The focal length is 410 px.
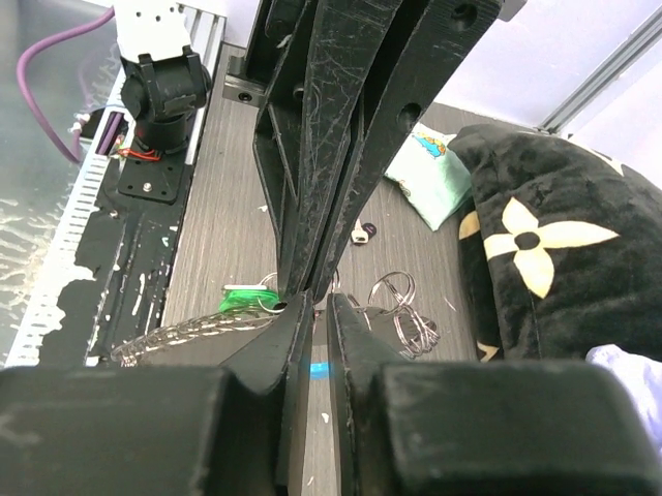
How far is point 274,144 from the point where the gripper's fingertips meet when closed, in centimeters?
7.6

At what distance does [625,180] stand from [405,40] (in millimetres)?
504

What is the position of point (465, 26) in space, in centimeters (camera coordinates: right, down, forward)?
(4.2, -6.7, 11.9)

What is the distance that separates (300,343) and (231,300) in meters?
0.08

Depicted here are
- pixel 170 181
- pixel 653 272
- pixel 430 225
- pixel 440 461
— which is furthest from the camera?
pixel 430 225

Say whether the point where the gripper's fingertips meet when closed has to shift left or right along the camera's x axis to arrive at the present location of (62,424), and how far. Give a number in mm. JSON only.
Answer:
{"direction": "left", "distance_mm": 19}

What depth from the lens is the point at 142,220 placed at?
49.6 centimetres

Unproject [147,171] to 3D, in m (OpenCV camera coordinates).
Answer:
(-0.230, -0.105, 0.522)

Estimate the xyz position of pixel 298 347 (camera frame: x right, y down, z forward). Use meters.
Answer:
(-0.006, 0.022, 0.096)

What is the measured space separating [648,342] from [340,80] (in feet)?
1.36

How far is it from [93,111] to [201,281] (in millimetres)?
290

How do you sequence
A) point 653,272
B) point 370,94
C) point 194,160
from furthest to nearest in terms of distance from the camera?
point 194,160, point 653,272, point 370,94

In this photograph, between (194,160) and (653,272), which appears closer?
(653,272)

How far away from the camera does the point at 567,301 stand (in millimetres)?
425

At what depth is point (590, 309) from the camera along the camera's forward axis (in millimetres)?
410

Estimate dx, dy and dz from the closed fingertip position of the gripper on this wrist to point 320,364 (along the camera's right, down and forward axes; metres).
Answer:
(-0.004, 0.113, 0.327)

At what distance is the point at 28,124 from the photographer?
0.51 meters

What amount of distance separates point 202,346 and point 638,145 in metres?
0.84

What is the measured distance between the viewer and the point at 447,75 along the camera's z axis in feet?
0.43

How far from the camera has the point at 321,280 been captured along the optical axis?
15.6 cm

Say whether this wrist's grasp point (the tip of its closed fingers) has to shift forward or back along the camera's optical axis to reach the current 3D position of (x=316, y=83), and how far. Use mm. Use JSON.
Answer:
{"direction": "back", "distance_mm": 26}

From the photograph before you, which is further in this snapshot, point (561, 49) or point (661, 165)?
point (561, 49)

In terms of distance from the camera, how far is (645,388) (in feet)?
1.07

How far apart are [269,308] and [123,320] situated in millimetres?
334

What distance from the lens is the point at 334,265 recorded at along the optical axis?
156mm

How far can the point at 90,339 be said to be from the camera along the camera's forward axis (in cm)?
41.7

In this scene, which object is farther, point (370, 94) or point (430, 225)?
point (430, 225)
